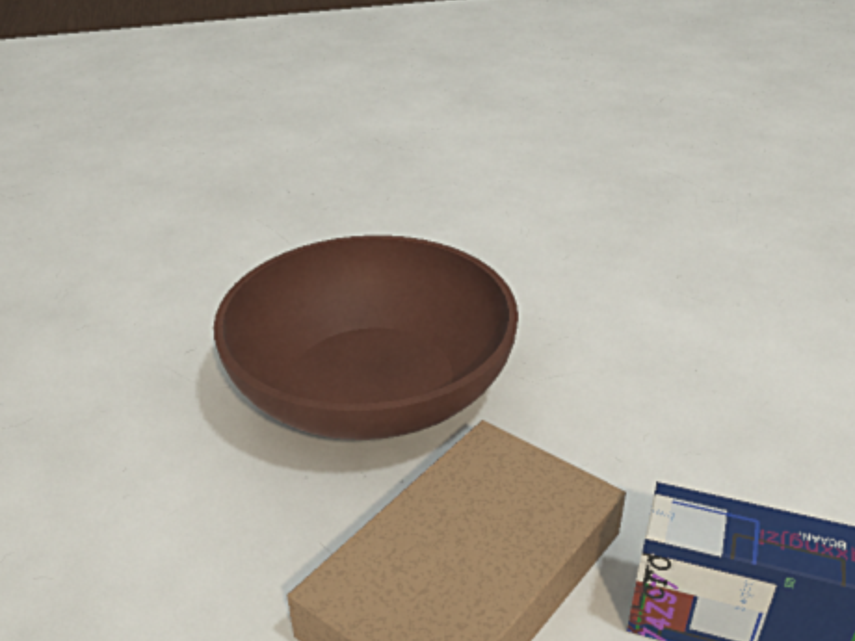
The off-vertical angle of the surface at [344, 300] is 46°.
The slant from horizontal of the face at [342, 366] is 0°.
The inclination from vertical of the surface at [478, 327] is 40°.
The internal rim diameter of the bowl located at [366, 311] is 5 in.
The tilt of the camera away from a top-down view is 55°.
